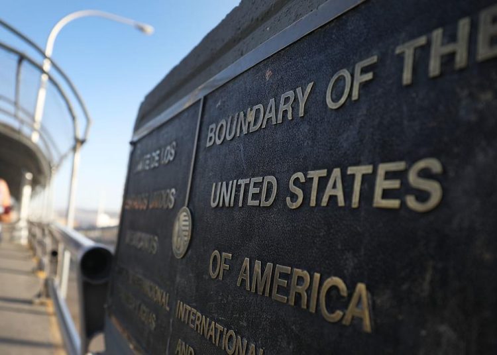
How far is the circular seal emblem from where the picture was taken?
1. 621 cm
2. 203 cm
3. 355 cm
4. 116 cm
4.
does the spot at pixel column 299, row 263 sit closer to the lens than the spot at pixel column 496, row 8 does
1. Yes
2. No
2.
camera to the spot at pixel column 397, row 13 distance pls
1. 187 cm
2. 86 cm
2.
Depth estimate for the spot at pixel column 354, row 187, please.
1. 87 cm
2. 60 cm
1.
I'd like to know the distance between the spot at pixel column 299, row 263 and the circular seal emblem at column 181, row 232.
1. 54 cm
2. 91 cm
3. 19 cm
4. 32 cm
4.
